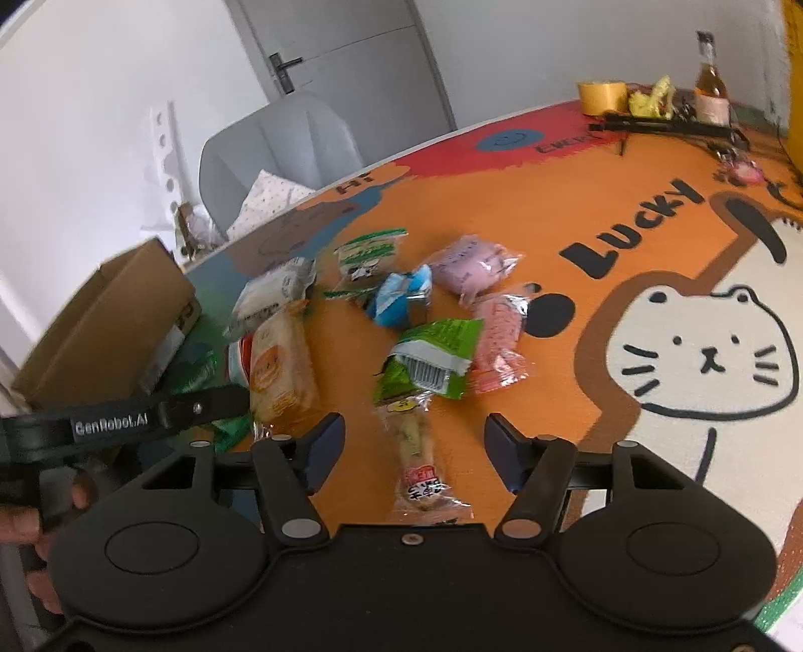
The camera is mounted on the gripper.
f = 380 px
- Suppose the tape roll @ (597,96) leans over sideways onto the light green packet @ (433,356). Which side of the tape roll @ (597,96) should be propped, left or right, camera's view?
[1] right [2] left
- [2]
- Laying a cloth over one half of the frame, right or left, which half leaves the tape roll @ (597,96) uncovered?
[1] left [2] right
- [1]
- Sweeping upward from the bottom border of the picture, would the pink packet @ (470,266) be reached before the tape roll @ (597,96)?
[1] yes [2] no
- [1]
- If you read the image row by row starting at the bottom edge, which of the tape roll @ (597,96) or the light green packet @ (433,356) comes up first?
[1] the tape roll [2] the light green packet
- [2]
